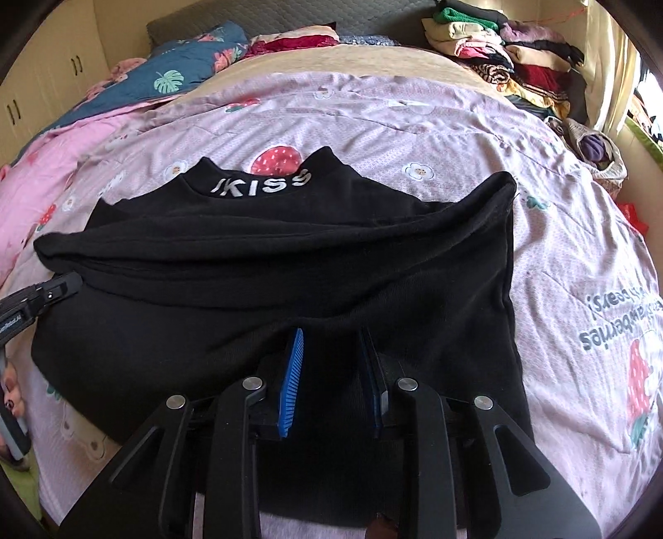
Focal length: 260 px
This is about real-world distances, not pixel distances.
- the spot at pixel (277, 78) to the spot at pixel (226, 328) dist: 46 cm
- the spot at pixel (223, 365) to the spot at pixel (441, 352) dist: 11 cm
- the spot at pixel (202, 304) to the spot at pixel (451, 424) dist: 14 cm
- the spot at pixel (451, 424)/the spot at pixel (226, 328) farther from lens: the spot at pixel (226, 328)
- depth at the spot at pixel (441, 352): 12 cm
- farther of the spot at pixel (277, 78) and the spot at pixel (334, 362): the spot at pixel (277, 78)
- measured depth of the spot at pixel (223, 365): 12 cm
